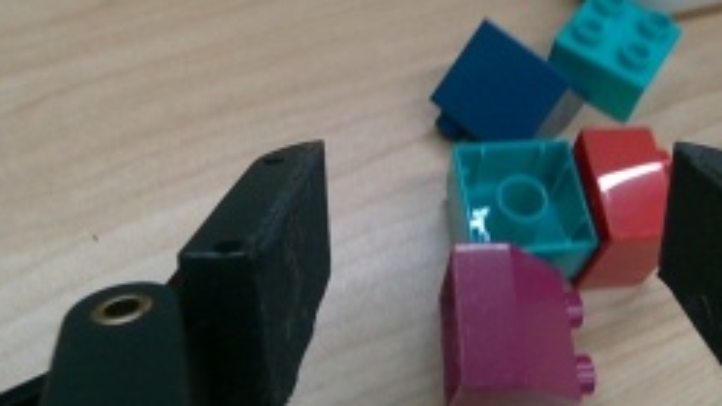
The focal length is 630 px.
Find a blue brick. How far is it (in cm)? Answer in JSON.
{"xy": [616, 42], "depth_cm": 19.6}
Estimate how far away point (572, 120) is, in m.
0.201
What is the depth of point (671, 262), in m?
0.106
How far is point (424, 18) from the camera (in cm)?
22.1
